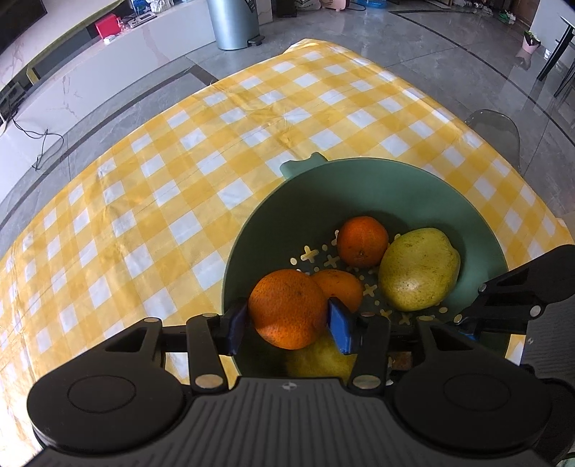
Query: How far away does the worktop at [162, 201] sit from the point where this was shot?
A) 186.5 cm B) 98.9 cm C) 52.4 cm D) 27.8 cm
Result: D) 27.8 cm
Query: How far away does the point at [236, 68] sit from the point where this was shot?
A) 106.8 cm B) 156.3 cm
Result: A) 106.8 cm
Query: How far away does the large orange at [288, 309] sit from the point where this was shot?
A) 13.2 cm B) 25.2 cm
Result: A) 13.2 cm
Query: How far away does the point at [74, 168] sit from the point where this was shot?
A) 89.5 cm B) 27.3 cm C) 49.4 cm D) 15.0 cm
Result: A) 89.5 cm
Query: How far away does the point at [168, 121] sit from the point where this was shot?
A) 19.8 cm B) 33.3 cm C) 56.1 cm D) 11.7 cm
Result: B) 33.3 cm
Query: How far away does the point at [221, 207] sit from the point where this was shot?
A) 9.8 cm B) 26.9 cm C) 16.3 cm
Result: B) 26.9 cm
